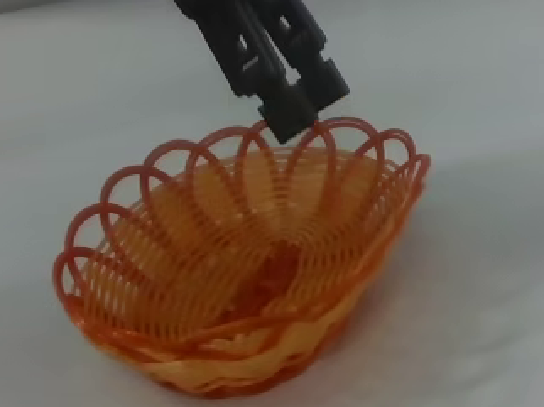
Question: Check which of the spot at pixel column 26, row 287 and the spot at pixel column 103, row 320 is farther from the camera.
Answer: the spot at pixel column 26, row 287

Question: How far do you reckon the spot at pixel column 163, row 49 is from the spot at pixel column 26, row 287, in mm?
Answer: around 336 mm

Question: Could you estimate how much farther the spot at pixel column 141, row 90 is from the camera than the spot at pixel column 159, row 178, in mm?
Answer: around 238 mm

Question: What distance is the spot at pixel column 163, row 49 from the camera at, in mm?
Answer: around 738 mm

